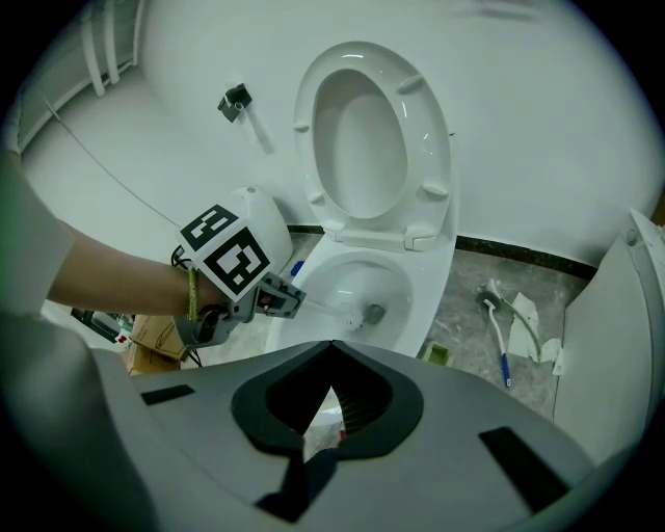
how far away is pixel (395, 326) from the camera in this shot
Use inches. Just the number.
16.9
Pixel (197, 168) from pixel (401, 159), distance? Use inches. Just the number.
77.7
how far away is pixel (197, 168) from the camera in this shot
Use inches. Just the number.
46.8
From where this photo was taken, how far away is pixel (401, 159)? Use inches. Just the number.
10.8
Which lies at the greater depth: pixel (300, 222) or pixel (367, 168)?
pixel (300, 222)
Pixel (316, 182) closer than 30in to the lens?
Yep.
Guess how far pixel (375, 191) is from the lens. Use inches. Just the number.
13.9
